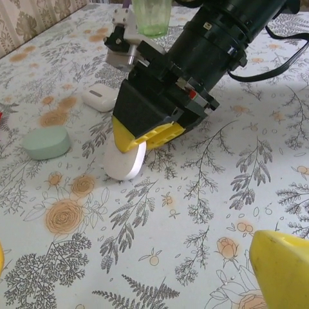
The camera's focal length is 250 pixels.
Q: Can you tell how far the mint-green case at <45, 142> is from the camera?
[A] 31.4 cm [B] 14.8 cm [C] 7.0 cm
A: A
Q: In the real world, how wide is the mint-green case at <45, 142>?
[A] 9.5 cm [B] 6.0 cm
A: B
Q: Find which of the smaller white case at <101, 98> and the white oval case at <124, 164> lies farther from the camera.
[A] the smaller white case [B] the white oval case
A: A
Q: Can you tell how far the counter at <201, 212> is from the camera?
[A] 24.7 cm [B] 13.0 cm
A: A
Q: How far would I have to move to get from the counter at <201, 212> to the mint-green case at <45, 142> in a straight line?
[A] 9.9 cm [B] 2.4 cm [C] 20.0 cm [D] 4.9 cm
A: C
